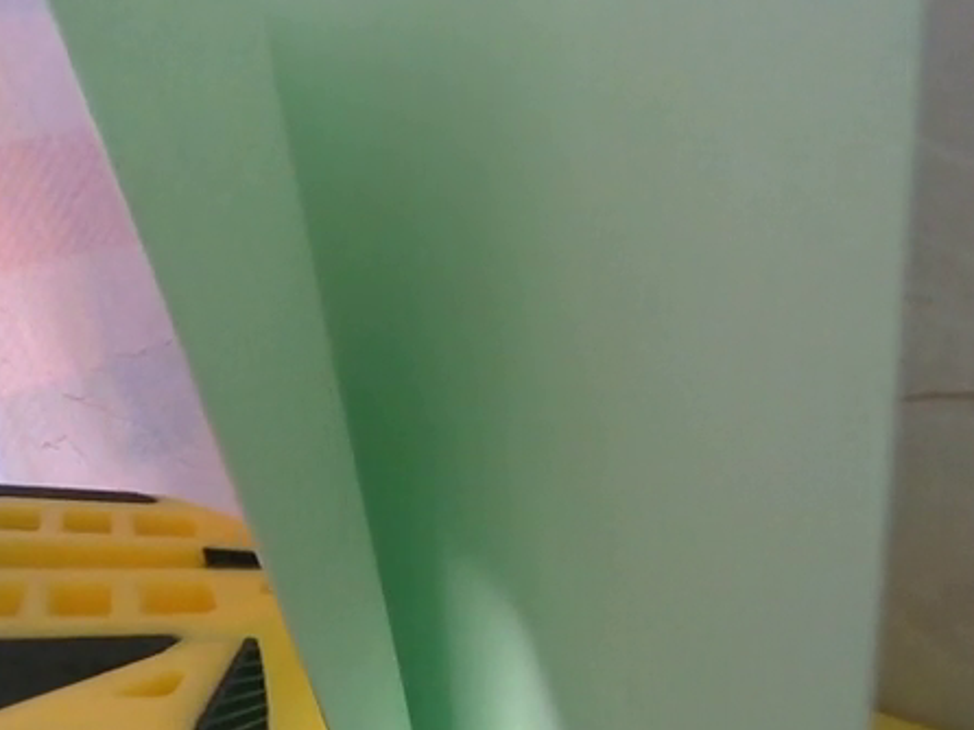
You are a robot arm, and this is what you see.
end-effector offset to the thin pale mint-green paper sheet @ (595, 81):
14 mm to the right, 62 mm up, 4 mm forward
